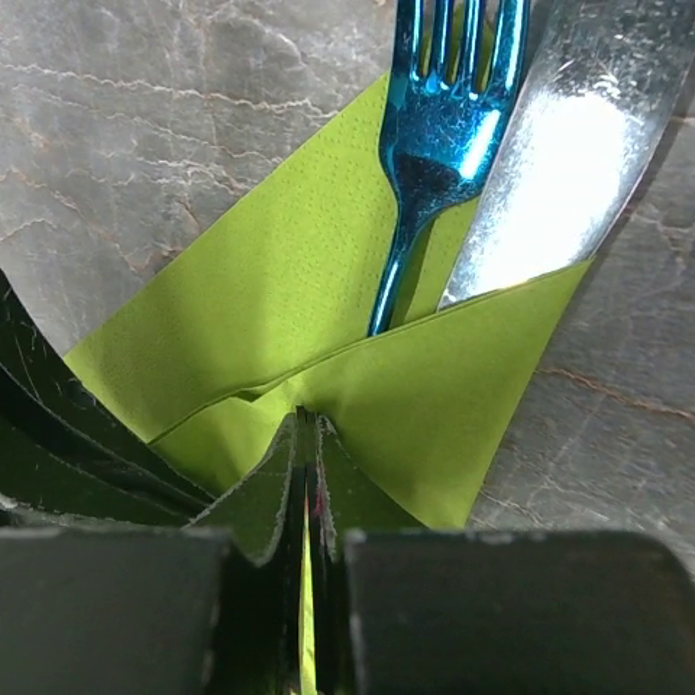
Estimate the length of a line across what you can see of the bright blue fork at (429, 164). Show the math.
Real size ≈ 2.1 cm
Edges: (381, 158), (487, 172)
Size in the image = √((487 − 381)² + (172 − 158)²) = 107 px
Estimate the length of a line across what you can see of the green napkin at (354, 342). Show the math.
Real size ≈ 8.9 cm
Edges: (221, 218), (487, 466)
Size in the image = √((487 − 221)² + (466 − 218)²) = 364 px
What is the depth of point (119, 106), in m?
0.15
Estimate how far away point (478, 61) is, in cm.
9.4
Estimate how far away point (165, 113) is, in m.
0.14
